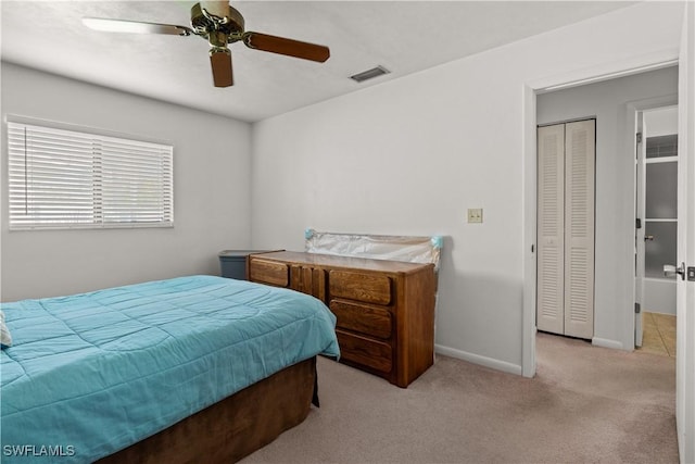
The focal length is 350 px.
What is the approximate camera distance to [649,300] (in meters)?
4.39

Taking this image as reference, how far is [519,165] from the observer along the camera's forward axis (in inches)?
103

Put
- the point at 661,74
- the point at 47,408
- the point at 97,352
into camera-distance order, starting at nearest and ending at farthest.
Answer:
the point at 47,408 → the point at 97,352 → the point at 661,74

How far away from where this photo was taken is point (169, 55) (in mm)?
2760

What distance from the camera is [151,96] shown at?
12.1ft

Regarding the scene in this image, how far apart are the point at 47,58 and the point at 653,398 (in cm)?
505

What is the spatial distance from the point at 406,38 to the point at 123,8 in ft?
6.03

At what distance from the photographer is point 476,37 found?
100 inches

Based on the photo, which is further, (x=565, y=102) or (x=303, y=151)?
(x=303, y=151)

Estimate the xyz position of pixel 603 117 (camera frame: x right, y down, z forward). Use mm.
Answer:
(2324, -1036, 3186)

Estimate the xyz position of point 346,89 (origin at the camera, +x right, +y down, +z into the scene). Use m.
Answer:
(-0.01, -1.44, 3.54)

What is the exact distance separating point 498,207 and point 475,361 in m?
1.27

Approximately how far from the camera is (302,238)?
4207 millimetres

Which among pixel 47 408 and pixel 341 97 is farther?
pixel 341 97

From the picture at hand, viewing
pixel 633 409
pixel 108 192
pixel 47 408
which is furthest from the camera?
pixel 108 192

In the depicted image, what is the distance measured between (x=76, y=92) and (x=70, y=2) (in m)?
1.49

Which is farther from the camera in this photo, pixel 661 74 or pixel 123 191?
pixel 123 191

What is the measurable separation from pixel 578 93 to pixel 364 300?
2.82 metres

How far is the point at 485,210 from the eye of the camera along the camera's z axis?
2.80m

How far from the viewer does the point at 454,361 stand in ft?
9.59

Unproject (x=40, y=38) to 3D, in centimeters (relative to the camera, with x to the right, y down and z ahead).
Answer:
(-218, -137, 249)

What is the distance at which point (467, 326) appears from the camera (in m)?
2.92

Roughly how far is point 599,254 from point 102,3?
168 inches
